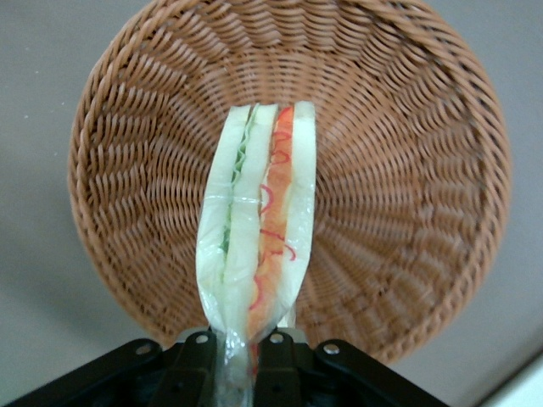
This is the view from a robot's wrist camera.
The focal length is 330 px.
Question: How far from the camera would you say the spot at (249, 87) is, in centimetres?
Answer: 23.9 cm

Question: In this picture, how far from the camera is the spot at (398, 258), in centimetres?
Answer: 26.4 cm

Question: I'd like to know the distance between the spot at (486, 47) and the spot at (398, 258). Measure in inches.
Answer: 6.5 in

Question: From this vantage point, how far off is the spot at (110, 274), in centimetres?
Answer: 24.9 cm

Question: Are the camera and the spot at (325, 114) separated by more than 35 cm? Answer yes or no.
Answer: no

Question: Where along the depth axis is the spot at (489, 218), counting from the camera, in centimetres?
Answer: 20.4 cm

